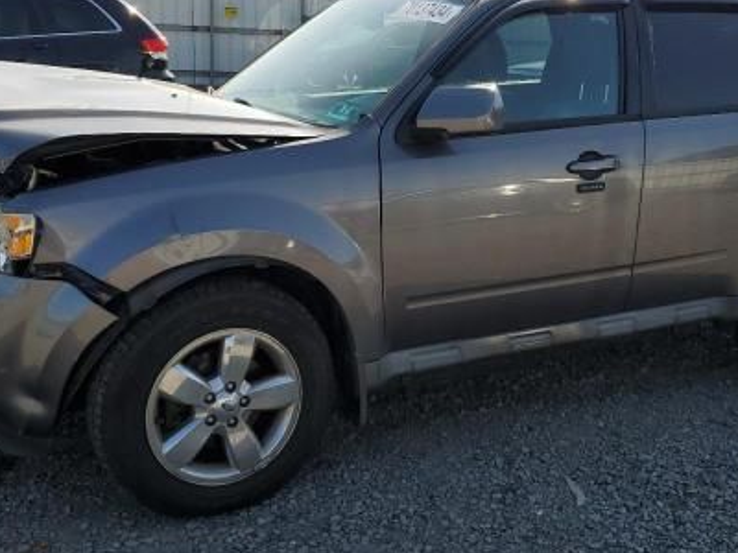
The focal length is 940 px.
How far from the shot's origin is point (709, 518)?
10.7ft

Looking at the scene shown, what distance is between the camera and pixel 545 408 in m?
4.11

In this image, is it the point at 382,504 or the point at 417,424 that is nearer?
the point at 382,504

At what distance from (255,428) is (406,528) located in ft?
2.02

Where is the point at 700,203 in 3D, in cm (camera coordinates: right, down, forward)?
(140, -31, 389)

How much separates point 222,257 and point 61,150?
590mm

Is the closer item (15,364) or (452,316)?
(15,364)

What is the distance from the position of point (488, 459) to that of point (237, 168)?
58.9 inches

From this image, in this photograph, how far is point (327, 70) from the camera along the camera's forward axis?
3.88 m

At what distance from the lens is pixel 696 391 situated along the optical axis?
4339 millimetres

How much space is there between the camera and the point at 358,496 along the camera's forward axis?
3.38 metres

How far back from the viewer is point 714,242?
13.1 ft

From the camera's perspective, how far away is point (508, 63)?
3.59 meters

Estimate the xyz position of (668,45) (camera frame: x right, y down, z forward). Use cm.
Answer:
(128, -99, 389)

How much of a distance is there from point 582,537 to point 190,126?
187 centimetres

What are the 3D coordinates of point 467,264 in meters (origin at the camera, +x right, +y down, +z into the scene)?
(0.37, -0.05, 3.46)

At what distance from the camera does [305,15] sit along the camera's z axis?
19994 mm

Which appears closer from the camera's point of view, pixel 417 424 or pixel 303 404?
pixel 303 404

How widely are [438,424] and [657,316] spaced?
1050 millimetres

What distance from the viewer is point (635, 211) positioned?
12.3 feet

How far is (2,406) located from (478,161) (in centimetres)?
179
